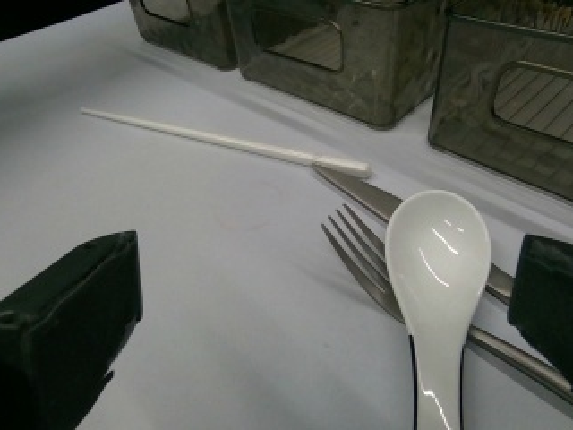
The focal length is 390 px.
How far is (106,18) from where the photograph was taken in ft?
1.583

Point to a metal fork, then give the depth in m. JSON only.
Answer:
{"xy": [366, 257], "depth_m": 0.181}

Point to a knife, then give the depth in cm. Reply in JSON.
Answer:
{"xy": [353, 190], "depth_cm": 21.2}

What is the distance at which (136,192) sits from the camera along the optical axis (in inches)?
9.38

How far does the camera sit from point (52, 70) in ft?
1.276

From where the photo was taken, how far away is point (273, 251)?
192 millimetres

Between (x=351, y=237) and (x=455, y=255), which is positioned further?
(x=351, y=237)

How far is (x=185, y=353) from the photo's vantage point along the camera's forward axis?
0.161 m

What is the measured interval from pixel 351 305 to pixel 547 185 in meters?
0.120

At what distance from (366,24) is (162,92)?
0.606ft

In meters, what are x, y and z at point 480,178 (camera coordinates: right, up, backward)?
(0.103, 0.019, -0.206)

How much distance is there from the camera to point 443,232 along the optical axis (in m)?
0.163

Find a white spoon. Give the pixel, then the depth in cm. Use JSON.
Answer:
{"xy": [437, 260], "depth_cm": 15.8}

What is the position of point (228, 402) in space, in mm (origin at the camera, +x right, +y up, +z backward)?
(-22, -70, -145)

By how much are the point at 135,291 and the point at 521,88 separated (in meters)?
0.277

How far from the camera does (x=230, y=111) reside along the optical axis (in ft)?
0.947

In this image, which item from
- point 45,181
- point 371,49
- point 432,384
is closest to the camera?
point 432,384

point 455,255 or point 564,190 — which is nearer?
point 455,255

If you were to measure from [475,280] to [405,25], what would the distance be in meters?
0.143

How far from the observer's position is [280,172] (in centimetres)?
23.3
